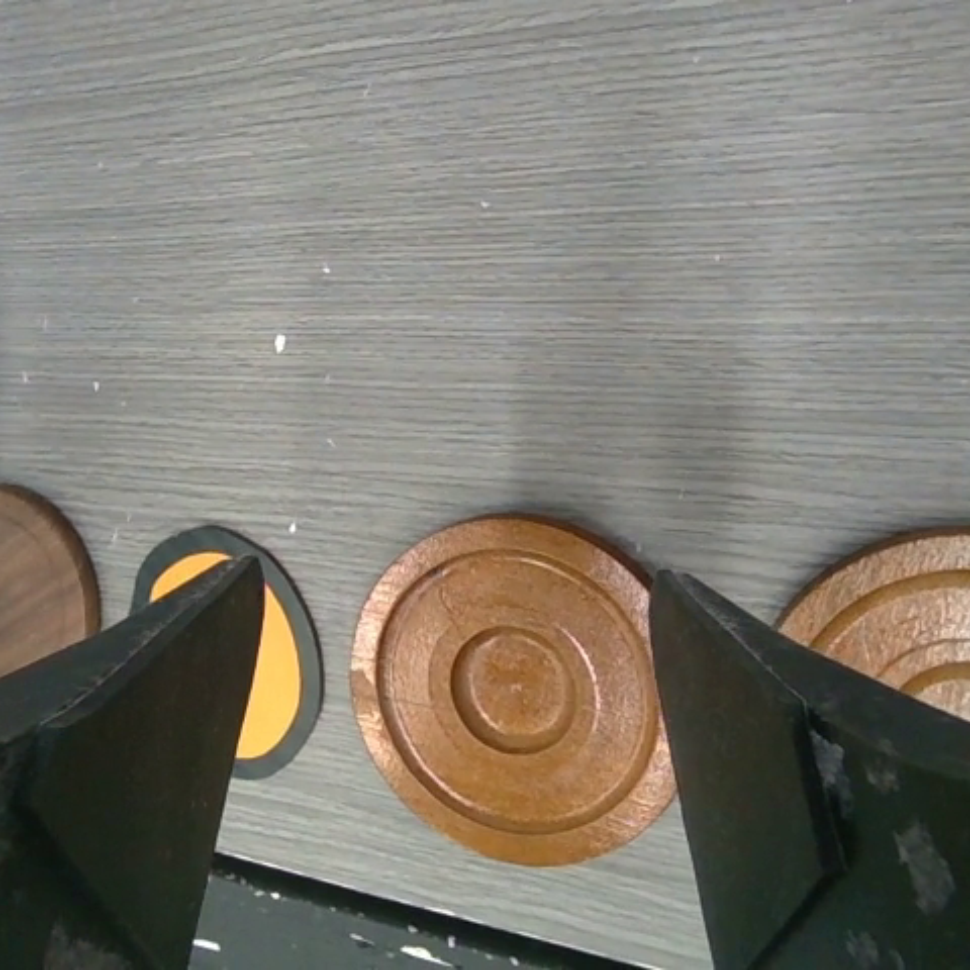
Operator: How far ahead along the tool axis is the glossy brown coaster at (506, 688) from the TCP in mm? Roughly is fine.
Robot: 43 millimeters
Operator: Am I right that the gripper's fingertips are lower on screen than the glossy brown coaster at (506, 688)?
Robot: No
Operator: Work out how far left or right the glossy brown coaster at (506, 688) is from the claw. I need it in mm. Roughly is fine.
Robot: Right by 15 millimeters
